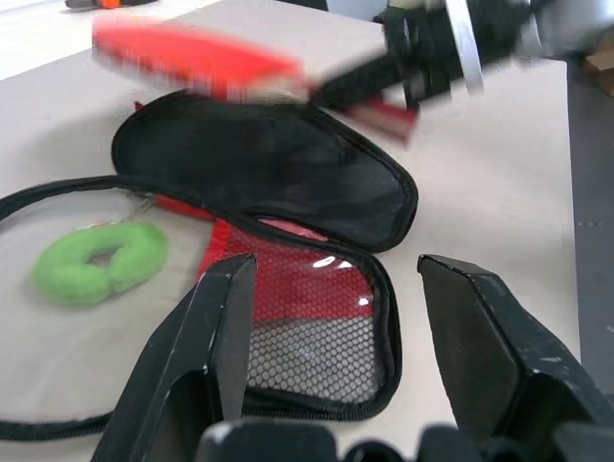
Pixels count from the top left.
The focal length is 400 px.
the spot at <427, 197> z distance from camera	12.9 inches
the spot at <293, 213> observed depth	11.1 inches
measured depth of the spot at <394, 88>	9.8 inches
the spot at <327, 350> camera depth	8.6 inches
the spot at <392, 227> depth	11.2 inches
depth at the spot at <151, 283>	9.4 inches
the spot at <44, 201> depth from viewpoint	11.3 inches
straight-line distance the spot at <293, 213> to the spot at <44, 201>	7.2 inches
